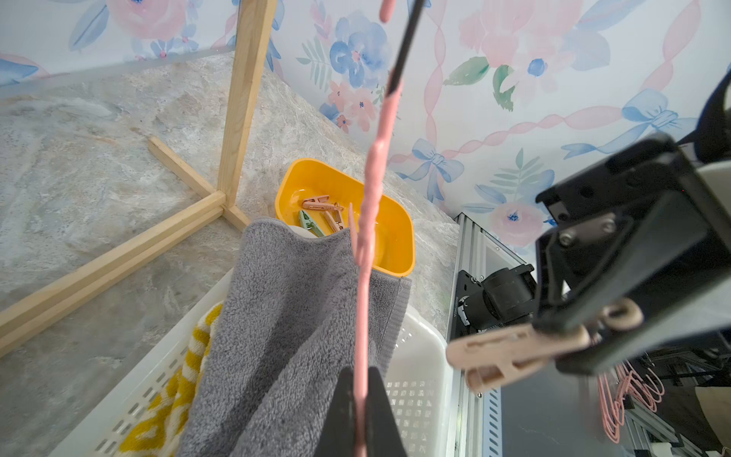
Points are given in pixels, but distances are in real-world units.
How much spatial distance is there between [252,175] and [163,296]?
23.3cm

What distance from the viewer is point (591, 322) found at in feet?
0.349

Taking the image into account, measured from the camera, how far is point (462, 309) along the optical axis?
504mm

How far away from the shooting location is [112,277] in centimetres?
26.6

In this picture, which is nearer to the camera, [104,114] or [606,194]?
[606,194]

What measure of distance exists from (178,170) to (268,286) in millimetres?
280

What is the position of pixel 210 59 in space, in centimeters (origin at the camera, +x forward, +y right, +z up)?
(56.9, -33.3, 36.1)

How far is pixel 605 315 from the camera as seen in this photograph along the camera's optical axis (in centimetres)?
10.7

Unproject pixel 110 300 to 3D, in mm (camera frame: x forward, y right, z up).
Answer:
(269, -263, -66)

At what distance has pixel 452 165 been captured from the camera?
683 mm

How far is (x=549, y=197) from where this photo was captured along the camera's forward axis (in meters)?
0.162

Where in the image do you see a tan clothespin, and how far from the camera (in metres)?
[510,350], 0.111 metres

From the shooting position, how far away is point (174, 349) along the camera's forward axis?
19.2 centimetres

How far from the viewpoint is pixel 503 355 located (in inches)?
4.42

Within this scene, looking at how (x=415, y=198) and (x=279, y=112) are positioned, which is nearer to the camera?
(x=279, y=112)

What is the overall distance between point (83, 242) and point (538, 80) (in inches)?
30.24

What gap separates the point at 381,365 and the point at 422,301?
0.659 ft

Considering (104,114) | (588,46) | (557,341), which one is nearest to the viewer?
(557,341)
